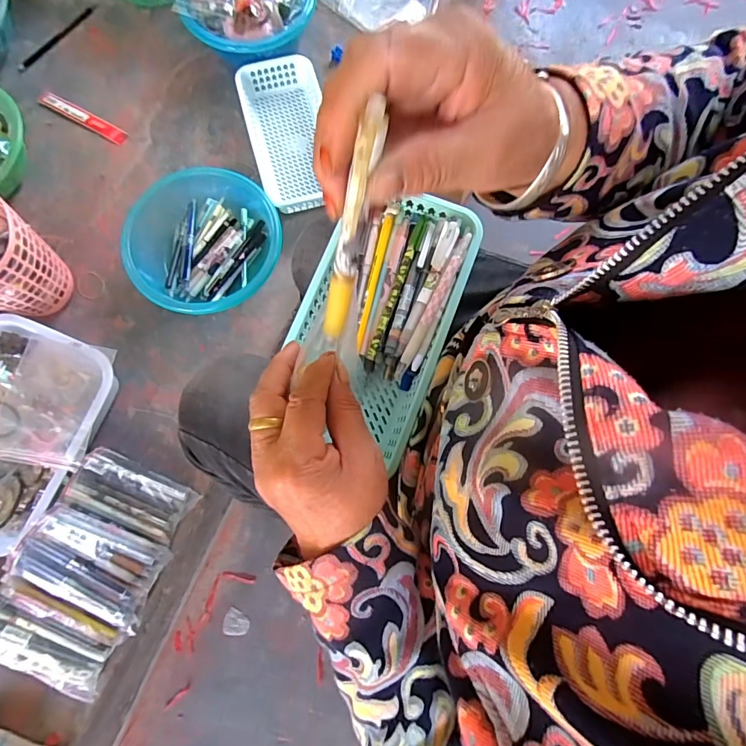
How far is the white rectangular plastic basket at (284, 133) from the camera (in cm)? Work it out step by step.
Edge pixels: (271, 59), (309, 209)
True span: about 26.1 cm
Span in pixels = sqrt((309 - 271)^2 + (209 - 59)^2) = 155 px
Focal length: about 430 px
Distance from the camera = focal length * true span / span in pixels = 430 * 26.1 / 155 = 72.4 cm
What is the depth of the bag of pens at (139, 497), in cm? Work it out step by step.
Edge pixels: (75, 472), (180, 522)
True span: about 16.2 cm
Span in pixels = sqrt((180 - 75)^2 + (522 - 472)^2) = 116 px
Distance from the camera = focal length * true span / span in pixels = 430 * 16.2 / 116 = 60.1 cm
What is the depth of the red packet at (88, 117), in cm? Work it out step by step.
Edge pixels: (41, 95), (125, 140)
True span: about 16.6 cm
Span in pixels = sqrt((125 - 41)^2 + (140 - 95)^2) = 95 px
Distance from the camera = focal length * true span / span in pixels = 430 * 16.6 / 95 = 75.1 cm
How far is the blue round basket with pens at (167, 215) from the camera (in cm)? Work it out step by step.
Edge pixels: (120, 240), (282, 240)
True span: about 24.7 cm
Span in pixels = 282 - 120 = 162 px
Distance from the camera = focal length * true span / span in pixels = 430 * 24.7 / 162 = 65.6 cm
